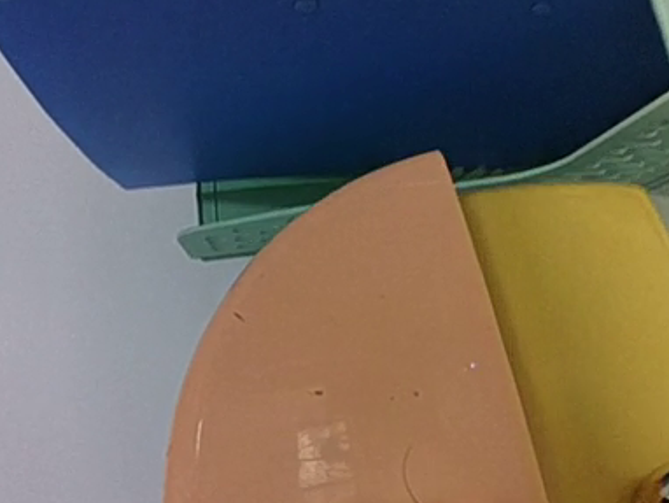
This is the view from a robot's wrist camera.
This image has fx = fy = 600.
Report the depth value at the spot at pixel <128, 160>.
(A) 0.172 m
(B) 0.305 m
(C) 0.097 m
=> B
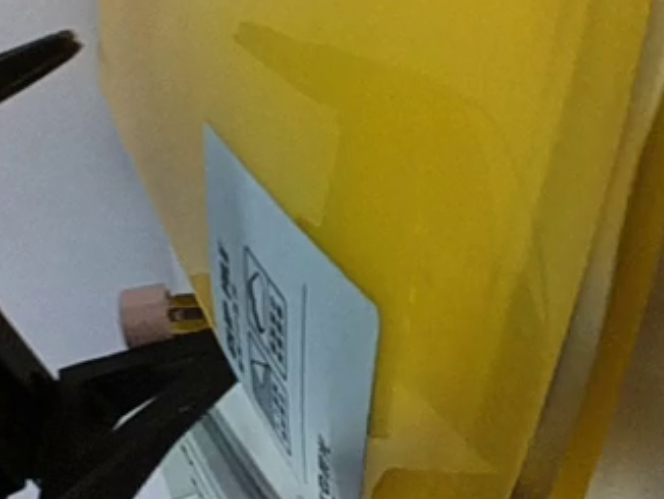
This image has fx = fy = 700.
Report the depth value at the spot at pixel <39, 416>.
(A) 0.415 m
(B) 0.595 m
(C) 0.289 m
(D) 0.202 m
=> D
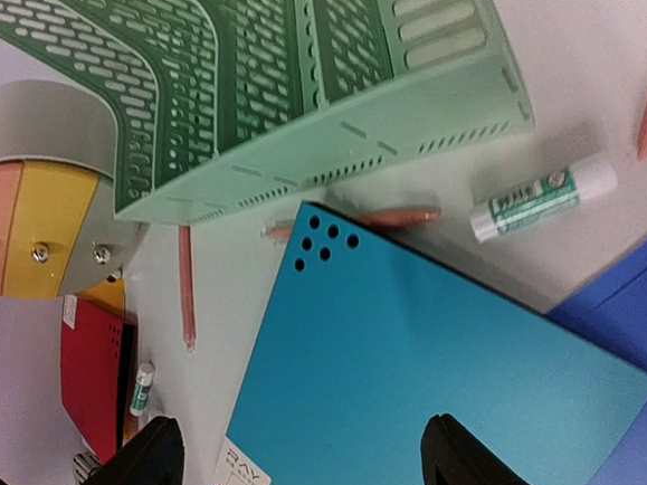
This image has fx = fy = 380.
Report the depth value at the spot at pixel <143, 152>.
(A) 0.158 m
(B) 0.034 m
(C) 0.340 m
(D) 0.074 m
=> C
